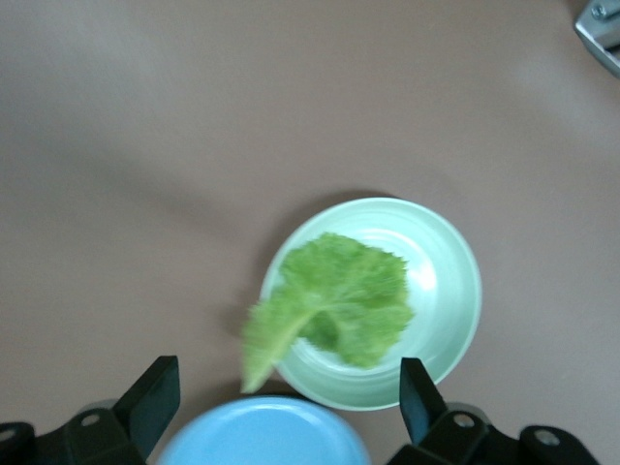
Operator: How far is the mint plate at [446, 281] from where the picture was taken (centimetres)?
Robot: It's 35.0 cm away.
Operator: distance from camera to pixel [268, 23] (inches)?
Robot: Depth: 12.1 in.
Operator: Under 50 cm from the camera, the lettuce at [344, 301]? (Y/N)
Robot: Y.
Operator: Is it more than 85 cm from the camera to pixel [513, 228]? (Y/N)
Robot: N.
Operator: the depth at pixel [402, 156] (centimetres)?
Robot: Approximately 34.1 cm.
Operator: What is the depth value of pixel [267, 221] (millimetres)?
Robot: It's about 337 mm away.
